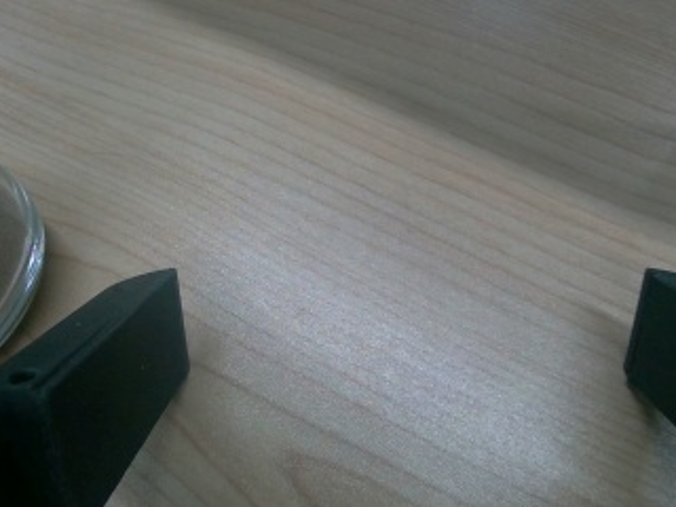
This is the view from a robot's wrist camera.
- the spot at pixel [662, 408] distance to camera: 8.1 centimeters.
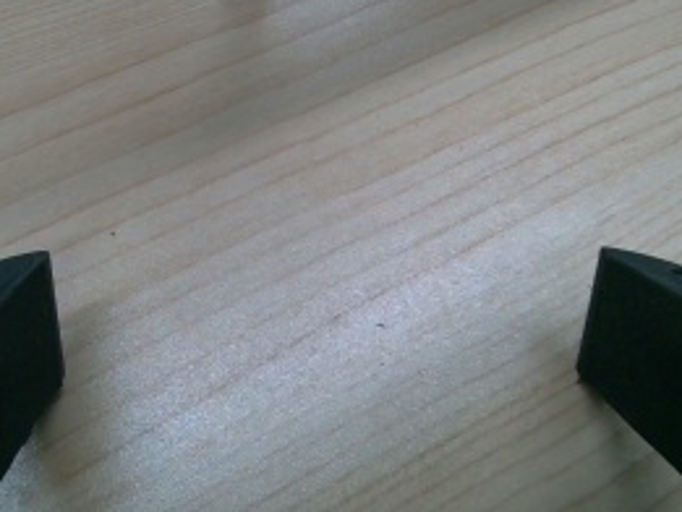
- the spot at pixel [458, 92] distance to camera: 16.8 centimeters.
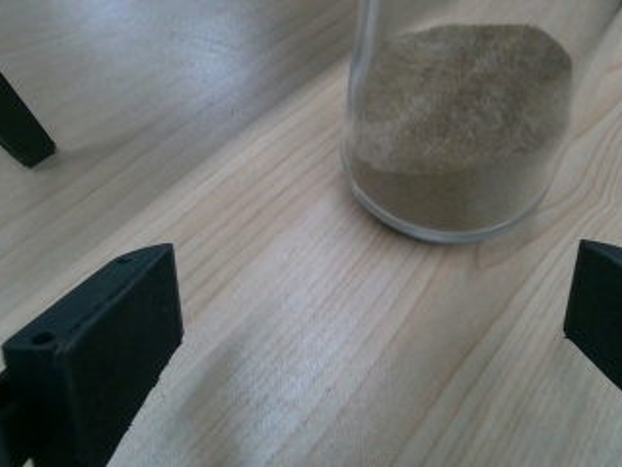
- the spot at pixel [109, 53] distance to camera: 23.2 centimeters.
